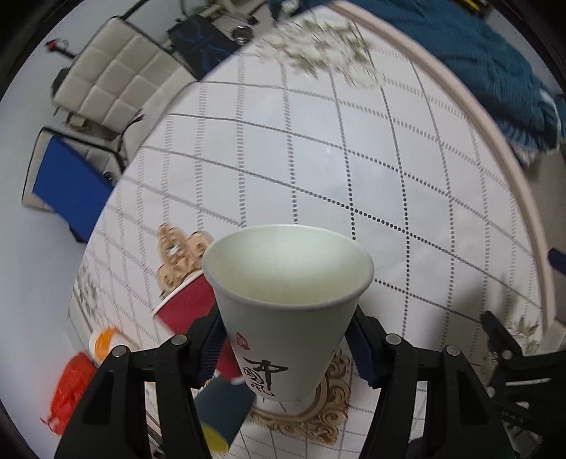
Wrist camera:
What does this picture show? A black gripper is at a pale cup with a small printed design, above a round table with a white patterned covering.
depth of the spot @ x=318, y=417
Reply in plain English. About 8.8 in.
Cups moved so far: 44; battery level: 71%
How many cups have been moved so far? So far, 44 cups have been moved.
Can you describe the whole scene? A round table with a white, grid-patterned covering with floral and gold decorations fills most of the view, seen at a tilt. A black gripper reaches in from the bottom around a pale cup, with a red cup and a dark teal one close by. Chairs, a blue item and something red are visible around the table.
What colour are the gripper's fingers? Black
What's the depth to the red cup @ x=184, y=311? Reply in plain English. 6.7 in from the camera.
